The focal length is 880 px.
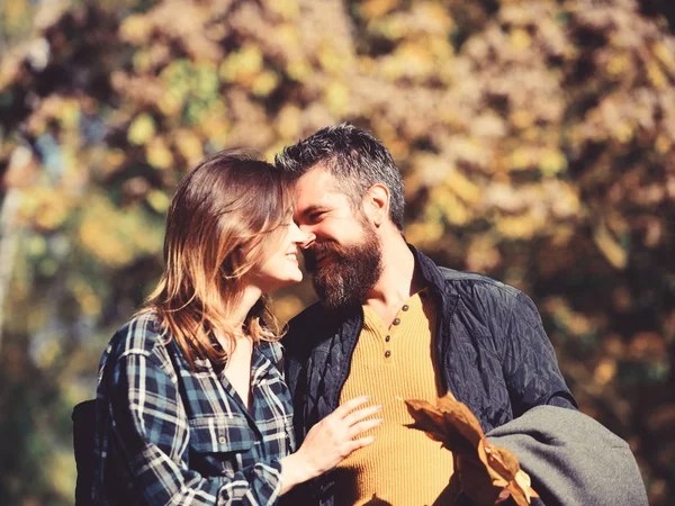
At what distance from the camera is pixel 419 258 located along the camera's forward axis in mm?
3312

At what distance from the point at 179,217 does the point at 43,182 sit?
6706 mm

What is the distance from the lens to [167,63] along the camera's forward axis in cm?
777

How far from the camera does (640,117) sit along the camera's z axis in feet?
24.6

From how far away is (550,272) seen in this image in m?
8.66

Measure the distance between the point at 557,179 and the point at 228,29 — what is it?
3341 millimetres

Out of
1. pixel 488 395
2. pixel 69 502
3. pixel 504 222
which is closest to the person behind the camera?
pixel 488 395

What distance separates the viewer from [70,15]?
331 inches

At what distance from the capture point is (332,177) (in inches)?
133

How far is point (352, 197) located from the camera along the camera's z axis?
3354 mm

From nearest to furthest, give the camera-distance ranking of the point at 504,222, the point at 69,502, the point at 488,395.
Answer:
the point at 488,395 → the point at 504,222 → the point at 69,502

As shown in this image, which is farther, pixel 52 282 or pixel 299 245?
pixel 52 282

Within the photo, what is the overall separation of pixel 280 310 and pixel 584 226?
9.77 ft

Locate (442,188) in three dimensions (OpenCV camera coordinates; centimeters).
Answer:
(92, -57, 774)

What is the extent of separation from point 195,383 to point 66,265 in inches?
607

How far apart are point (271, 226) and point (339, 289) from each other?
0.45 m

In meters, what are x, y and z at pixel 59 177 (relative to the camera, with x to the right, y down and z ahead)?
(-2.88, -0.79, 9.12)

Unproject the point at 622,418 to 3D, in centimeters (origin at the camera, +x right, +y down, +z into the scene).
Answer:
(259, 151, 801)

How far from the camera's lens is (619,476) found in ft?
8.37

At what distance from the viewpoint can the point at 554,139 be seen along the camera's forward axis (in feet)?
26.6

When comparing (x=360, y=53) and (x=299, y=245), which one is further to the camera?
(x=360, y=53)

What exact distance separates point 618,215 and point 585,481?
247 inches

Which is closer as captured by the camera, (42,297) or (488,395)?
(488,395)
